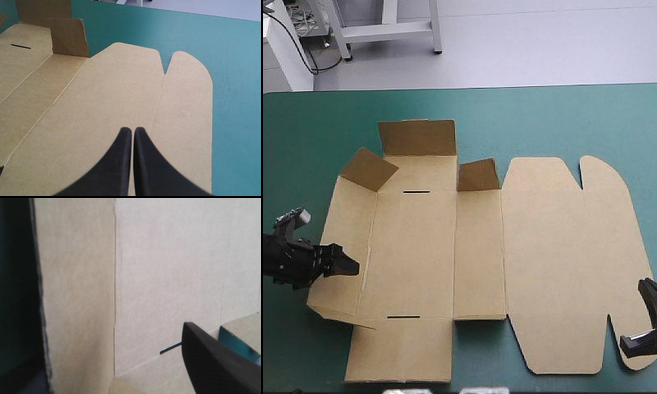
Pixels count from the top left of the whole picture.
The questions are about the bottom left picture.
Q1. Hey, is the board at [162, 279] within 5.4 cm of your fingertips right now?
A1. No.

